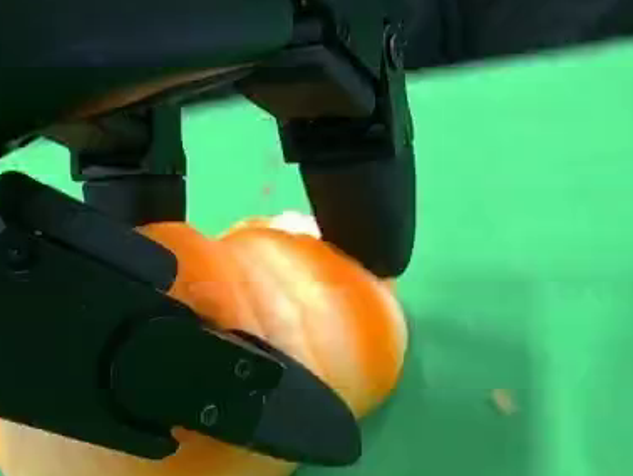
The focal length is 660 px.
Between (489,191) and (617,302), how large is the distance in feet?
0.29

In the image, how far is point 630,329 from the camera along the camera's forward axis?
165 mm

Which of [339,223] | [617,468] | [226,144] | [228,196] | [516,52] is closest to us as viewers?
[617,468]

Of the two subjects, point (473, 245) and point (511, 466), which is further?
point (473, 245)

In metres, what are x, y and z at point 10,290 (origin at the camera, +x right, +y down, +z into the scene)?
(-0.038, 0.007, 0.081)

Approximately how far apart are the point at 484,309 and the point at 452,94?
0.749 feet

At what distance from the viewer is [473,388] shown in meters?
0.16

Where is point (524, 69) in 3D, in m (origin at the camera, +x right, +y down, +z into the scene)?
(0.125, -0.101, 0.396)

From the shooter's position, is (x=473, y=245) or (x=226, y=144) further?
(x=226, y=144)

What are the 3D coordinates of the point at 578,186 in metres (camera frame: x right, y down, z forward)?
(0.095, -0.019, 0.241)

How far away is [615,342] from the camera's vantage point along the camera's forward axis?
6.38 inches

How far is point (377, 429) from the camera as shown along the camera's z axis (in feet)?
0.51

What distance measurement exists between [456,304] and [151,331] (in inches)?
4.81

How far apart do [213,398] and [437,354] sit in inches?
3.62

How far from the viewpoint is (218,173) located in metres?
0.37

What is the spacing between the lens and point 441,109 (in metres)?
0.37

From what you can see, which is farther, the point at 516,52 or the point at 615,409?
the point at 516,52

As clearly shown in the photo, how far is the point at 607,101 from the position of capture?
31.2 centimetres

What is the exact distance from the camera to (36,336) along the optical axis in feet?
0.27

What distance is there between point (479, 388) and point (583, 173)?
0.409 feet

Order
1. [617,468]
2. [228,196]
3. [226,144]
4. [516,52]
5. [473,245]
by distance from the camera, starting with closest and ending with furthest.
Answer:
[617,468] → [473,245] → [228,196] → [226,144] → [516,52]

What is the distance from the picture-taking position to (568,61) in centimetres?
38.5
